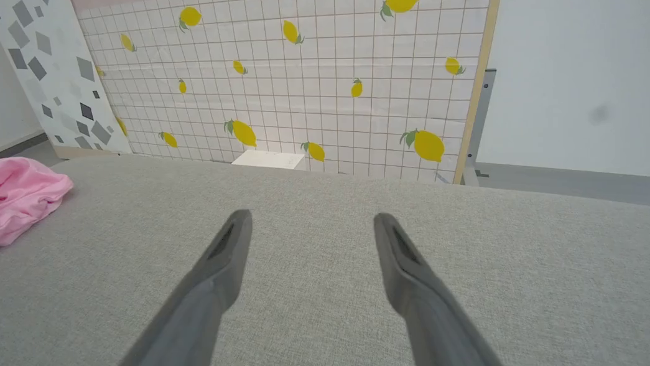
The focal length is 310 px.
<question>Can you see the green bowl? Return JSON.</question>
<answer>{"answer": false}</answer>
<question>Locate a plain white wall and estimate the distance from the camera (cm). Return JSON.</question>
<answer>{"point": [588, 63], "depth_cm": 82.3}</answer>
